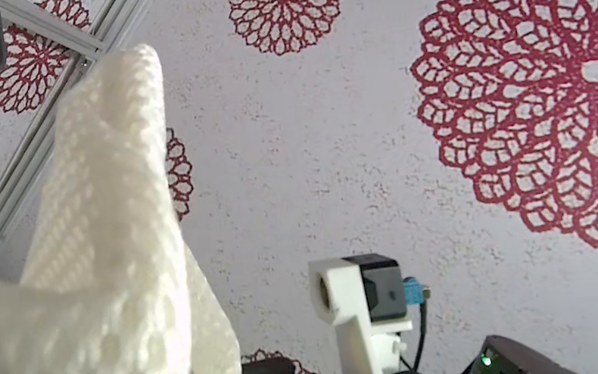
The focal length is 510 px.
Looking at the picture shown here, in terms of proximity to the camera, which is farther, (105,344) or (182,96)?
(182,96)

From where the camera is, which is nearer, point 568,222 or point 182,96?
point 568,222

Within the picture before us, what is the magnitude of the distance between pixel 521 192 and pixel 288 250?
293mm

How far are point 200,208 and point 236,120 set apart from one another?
138 mm

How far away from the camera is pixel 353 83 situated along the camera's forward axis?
0.750 meters

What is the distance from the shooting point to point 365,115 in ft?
2.451

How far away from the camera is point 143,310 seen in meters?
0.068

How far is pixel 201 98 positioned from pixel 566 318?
1.692 ft

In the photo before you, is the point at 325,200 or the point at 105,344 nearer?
the point at 105,344

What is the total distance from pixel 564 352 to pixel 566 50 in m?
0.327

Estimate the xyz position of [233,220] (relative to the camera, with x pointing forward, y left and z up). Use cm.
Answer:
(77.8, 10.4, -4.6)

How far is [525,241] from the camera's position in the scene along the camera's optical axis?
0.718 metres

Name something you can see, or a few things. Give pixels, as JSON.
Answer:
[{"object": "mesh", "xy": [111, 316]}]

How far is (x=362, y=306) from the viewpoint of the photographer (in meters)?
0.307

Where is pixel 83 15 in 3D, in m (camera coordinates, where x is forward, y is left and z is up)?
(0.725, 0.337, 0.251)

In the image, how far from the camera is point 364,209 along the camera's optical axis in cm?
74.9

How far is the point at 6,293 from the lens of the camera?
6.9 cm

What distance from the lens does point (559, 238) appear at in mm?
713
